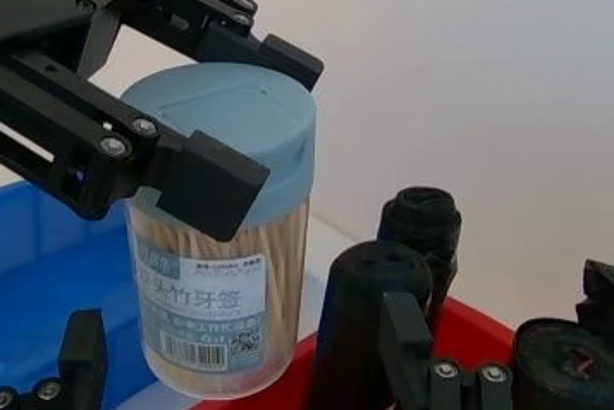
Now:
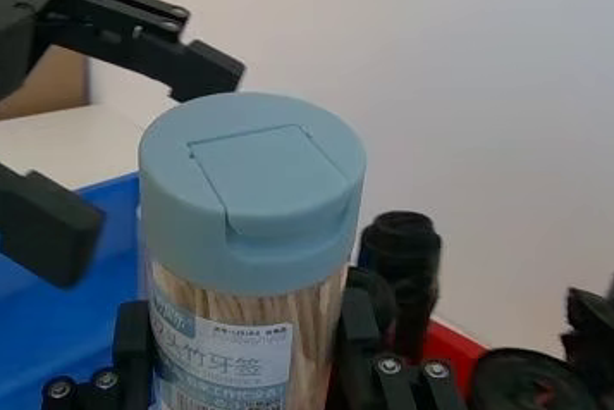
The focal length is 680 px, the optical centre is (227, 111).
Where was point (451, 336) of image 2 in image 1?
[457, 307]
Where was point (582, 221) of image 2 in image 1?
[579, 195]
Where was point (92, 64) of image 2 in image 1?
hidden
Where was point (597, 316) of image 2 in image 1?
out of view
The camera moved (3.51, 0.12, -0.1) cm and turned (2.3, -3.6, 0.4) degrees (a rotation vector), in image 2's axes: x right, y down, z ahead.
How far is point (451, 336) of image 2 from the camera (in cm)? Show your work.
In image 1: (457, 307)
Lens distortion: small
Corrected for the turn = (457, 307) rotated by (-2.3, 3.6, -0.4) degrees = (511, 340)
Shift in x = 511 - 451 = 60 px
Pixels from centre = 511 - 227 = 284 px
Depth = (focal length * move right - pixels from centre * move ahead) / shift = (680 * 3.51 - 284 * (-0.1)) / 60 = (2386.8 - (-28.4)) / 60 = 2415.2 / 60 = 40.3 cm
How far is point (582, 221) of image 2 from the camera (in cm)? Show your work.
In image 1: (579, 195)
Lens distortion: small
Corrected for the turn = (579, 195) rotated by (-2.3, 3.6, -0.4) degrees = (638, 224)
Shift in x = 638 - 582 = 56 px
Pixels from centre = 638 - 227 = 411 px
Depth = (focal length * move right - pixels from centre * move ahead) / shift = (680 * 3.51 - 411 * (-0.1)) / 56 = (2386.8 - (-41.1)) / 56 = 2427.9 / 56 = 43.4 cm
